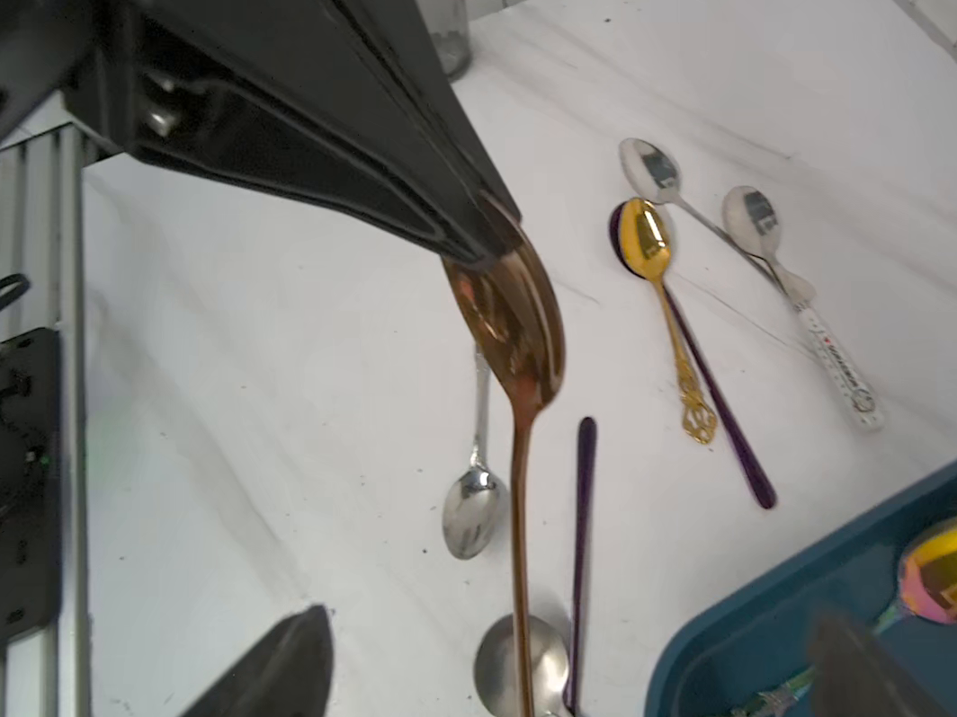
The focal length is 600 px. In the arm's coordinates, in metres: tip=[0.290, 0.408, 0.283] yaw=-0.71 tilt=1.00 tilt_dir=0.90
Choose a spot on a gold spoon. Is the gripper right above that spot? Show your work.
Gold spoon: at (642, 233)
Spot straight below the gripper: (598, 673)
Error right in the picture ≈ 0.034 m
Error up in the picture ≈ 0.248 m
Picture right, in the arm's axes = (cos(yaw), sin(yaw)) = (cos(-0.71), sin(-0.71)) = (0.758, -0.652)
Picture up, in the arm's axes = (-sin(yaw), cos(yaw)) = (0.652, 0.758)
Move = error right × picture right + error up × picture up = 0.034 × (0.758, -0.652) + 0.248 × (0.652, 0.758) = (0.187, 0.166) m
New position = tip + move = (0.290, 0.408) + (0.187, 0.166) = (0.477, 0.574) m
Length of the move = √(0.187² + 0.166²) = 0.250 m
Lined up (within 0.02 m)? 0.250 ≥ 0.02, so no
